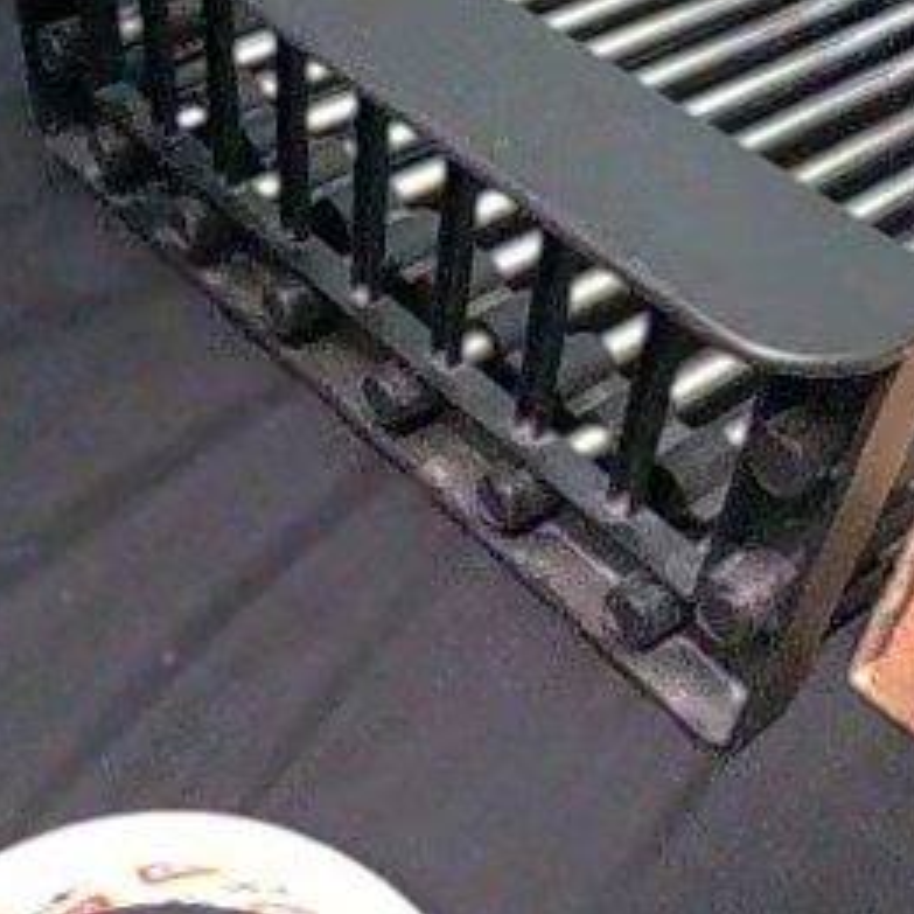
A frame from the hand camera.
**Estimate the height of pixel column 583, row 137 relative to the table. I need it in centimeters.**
About 8.9 cm.

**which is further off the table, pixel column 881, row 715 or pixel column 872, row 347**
Pixel column 872, row 347.

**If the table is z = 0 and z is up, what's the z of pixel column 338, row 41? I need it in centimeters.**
About 8.8 cm.

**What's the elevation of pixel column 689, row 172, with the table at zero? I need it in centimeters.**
About 8.9 cm.

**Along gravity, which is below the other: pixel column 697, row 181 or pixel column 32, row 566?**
Pixel column 32, row 566.

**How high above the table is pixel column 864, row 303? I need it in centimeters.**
About 8.9 cm.

